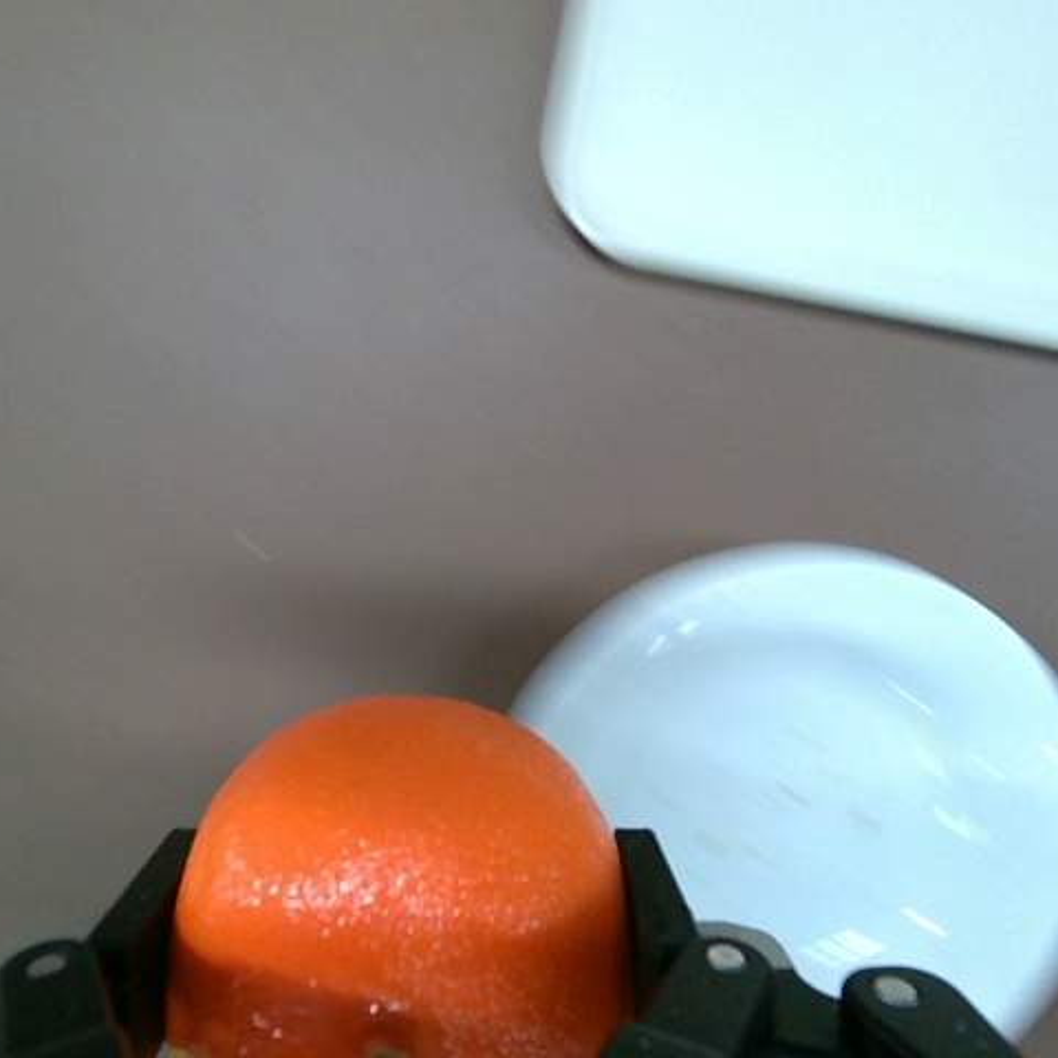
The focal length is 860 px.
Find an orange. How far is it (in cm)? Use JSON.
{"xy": [402, 887], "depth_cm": 12.3}
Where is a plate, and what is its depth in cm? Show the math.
Pixel: (858, 765)
Edges: (741, 922), (942, 582)
Size in pixels = sqrt((942 - 741)^2 + (922 - 582)^2) = 395 px
Real size: about 14.9 cm
Depth = focal length * real size / size in pixels = 860 * 14.9 / 395 = 32.4 cm
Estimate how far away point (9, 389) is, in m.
0.314
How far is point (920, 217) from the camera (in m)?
0.309
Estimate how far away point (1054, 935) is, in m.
0.326
